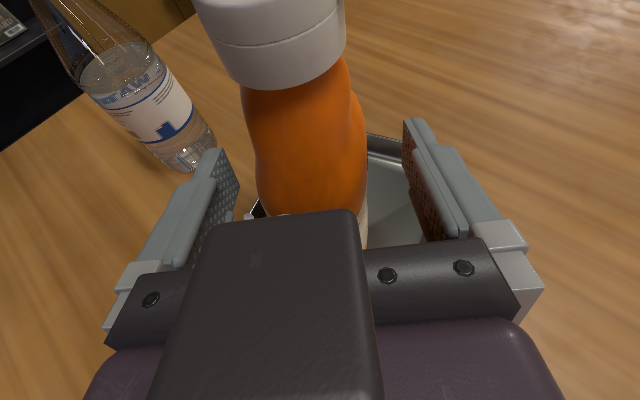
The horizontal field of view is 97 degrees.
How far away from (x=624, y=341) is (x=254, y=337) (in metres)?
0.271

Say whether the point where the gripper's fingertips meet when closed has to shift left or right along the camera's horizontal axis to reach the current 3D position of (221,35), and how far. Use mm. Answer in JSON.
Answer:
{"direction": "left", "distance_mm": 22}

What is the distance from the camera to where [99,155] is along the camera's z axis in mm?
348

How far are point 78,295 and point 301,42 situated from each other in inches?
12.65

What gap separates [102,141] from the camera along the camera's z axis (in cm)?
35.9

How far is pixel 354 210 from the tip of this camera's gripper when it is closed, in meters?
0.046

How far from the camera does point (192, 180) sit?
13.0 centimetres

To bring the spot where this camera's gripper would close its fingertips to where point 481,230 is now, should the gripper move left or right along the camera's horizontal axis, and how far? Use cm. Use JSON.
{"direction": "right", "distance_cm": 5.0}

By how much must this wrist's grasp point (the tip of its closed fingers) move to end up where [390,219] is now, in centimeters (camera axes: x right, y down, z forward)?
(6.5, 4.2, 9.4)

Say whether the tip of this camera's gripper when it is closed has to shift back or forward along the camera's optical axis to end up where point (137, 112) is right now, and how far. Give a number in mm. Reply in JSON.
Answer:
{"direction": "forward", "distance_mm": 75}

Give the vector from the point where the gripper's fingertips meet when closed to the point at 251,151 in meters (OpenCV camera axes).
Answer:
(-0.073, -0.029, 0.159)

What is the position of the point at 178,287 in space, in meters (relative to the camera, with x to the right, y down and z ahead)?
(-0.038, 0.023, 0.075)

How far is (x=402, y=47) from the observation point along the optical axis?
0.358 meters

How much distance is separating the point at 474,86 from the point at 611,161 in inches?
5.51

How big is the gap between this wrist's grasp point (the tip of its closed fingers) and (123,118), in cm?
18.3

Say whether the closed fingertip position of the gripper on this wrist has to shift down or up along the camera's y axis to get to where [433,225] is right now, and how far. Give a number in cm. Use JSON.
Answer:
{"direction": "down", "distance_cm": 3.5}

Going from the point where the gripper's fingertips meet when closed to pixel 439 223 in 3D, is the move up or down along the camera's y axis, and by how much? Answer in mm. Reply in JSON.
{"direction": "down", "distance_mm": 33}

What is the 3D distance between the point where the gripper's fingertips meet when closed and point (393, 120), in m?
0.181

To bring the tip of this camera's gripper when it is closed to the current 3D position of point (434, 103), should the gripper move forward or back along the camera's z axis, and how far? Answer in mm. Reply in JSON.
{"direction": "forward", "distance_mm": 152}

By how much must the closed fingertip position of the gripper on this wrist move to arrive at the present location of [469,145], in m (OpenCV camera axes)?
(0.149, -0.029, 0.121)
